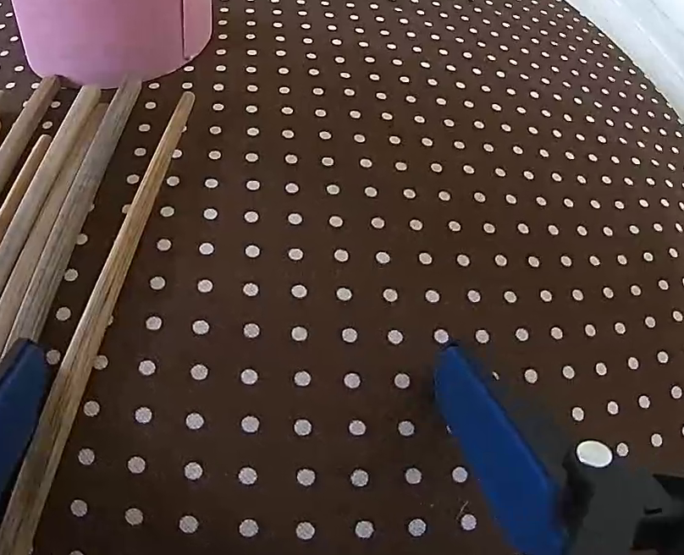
Operator: Give me the depth of the spot at column 529, row 63.
Robot: 20.9 centimeters
Operator: What distance separates the spot at column 102, row 339 from the spot at column 459, row 257?
Robot: 9.4 centimeters
Operator: Given 7 centimeters, is the spot at column 503, row 195 nearer the camera than that? Return a boolean.
Robot: false
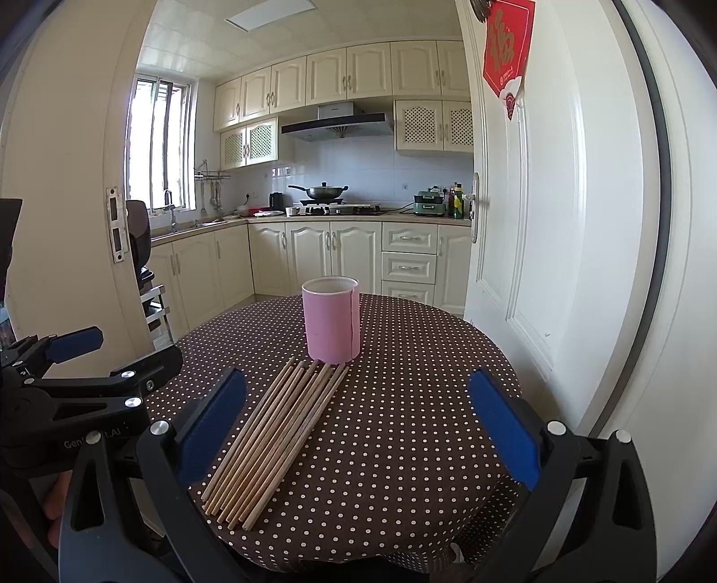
Operator: Give me the depth of the spot at column 429, row 343.
Robot: 41.9 centimeters
Operator: What distance separates the spot at column 402, row 252 from the spot at column 529, row 393?
Robot: 158.0 centimeters
Operator: Given 98 centimeters, is the spot at column 402, row 252 nearer the camera than that? Return a boolean.
Robot: false
